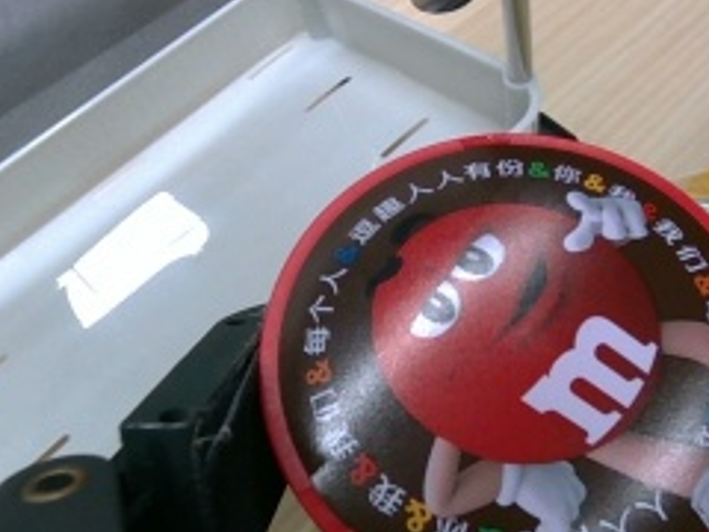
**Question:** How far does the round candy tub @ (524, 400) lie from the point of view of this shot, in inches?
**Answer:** Roughly 2.9 inches.

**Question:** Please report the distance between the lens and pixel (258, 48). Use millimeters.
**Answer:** Roughly 414 millimeters.

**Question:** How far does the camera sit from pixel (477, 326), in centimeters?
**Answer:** Roughly 7.9 centimeters.

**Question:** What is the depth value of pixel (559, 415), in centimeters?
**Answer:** Roughly 7.2 centimeters.

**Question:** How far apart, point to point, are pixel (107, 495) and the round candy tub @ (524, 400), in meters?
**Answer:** Roughly 0.045 meters.

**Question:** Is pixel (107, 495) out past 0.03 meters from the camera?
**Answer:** Yep.

